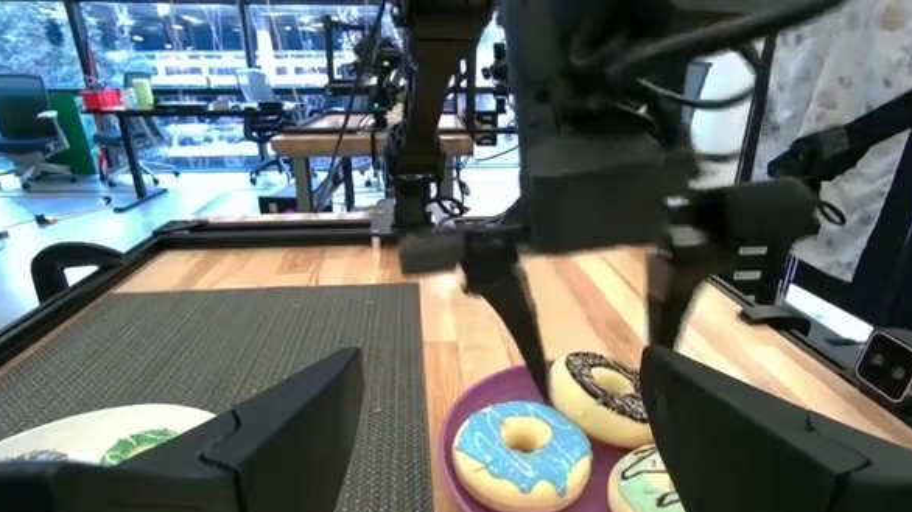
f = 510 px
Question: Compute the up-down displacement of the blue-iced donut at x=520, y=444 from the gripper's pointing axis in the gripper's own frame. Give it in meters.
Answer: Target offset 0.138 meters down.

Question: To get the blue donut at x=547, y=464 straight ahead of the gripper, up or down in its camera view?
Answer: Go down.

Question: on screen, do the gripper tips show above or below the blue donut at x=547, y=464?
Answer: The gripper tips appear above the blue donut at x=547, y=464 in the image.

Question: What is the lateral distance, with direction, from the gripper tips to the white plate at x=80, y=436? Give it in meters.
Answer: Looks like 0.258 meters to the left.

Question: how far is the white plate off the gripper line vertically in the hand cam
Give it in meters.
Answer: Move 0.147 meters down.

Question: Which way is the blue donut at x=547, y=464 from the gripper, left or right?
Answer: Easy: right.

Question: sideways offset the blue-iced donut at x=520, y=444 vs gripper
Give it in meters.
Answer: My estimate is 0.026 meters to the right.

